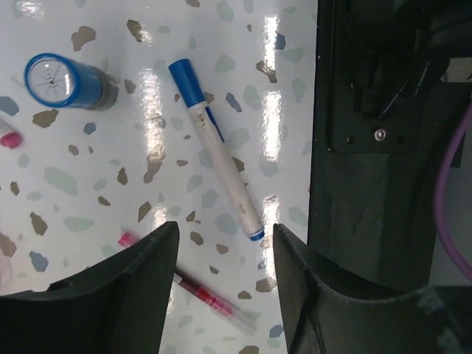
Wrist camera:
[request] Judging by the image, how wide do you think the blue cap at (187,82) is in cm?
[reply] Maybe 1.5 cm.
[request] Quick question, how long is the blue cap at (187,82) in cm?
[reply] Looks like 3.1 cm.
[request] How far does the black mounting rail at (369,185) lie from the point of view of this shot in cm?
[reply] Approximately 23.5 cm.
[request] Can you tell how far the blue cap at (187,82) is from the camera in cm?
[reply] It's about 19.7 cm away.
